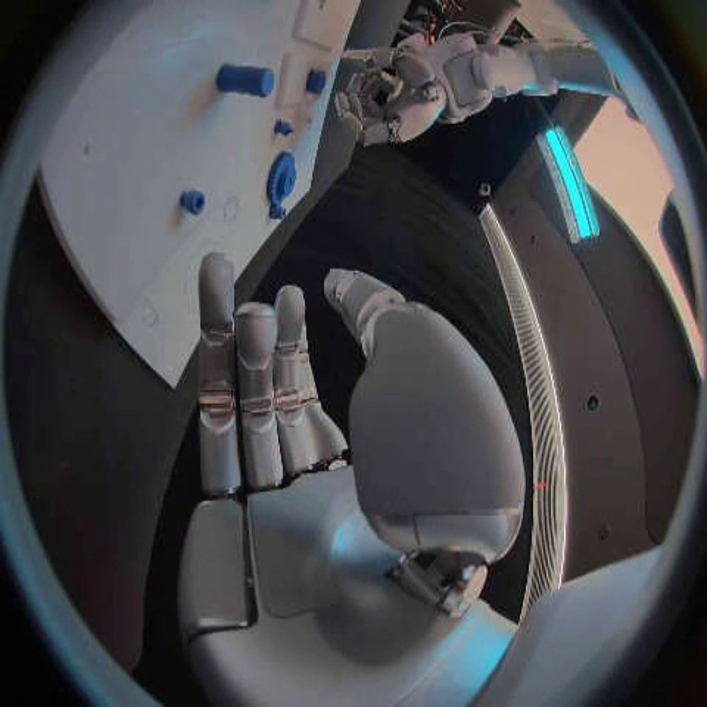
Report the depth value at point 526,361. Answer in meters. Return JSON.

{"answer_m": 1.42}

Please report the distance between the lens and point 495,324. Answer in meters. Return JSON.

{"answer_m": 1.46}

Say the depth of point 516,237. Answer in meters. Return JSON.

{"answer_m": 1.62}

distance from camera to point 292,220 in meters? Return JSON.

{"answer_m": 0.35}

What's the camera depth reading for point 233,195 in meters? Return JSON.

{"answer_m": 0.15}

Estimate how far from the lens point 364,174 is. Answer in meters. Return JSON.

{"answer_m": 1.40}

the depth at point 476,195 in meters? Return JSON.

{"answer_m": 1.99}

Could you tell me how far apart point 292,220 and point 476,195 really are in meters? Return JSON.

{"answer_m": 2.84}

